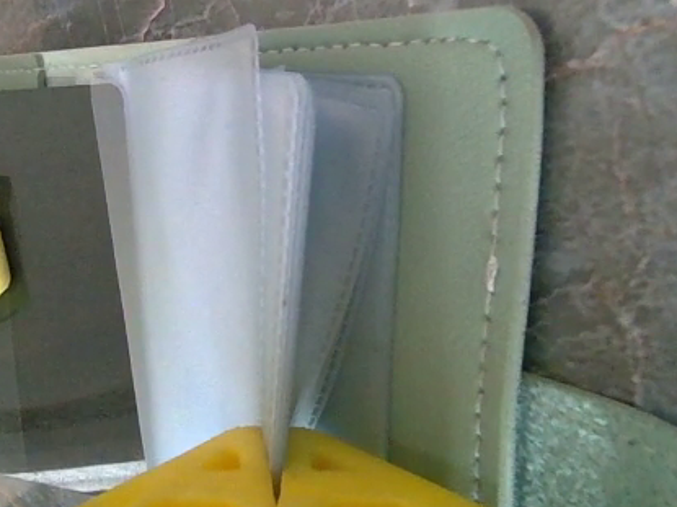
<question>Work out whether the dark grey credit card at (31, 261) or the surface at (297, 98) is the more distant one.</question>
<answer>dark grey credit card at (31, 261)</answer>
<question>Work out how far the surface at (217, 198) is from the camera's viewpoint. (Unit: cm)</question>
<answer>9.6</answer>
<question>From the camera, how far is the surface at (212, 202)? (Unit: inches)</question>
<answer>3.8</answer>
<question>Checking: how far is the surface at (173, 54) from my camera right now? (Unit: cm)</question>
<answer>10.0</answer>
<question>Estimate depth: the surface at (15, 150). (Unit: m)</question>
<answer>0.124</answer>
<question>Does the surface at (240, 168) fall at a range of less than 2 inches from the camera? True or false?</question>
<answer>False</answer>
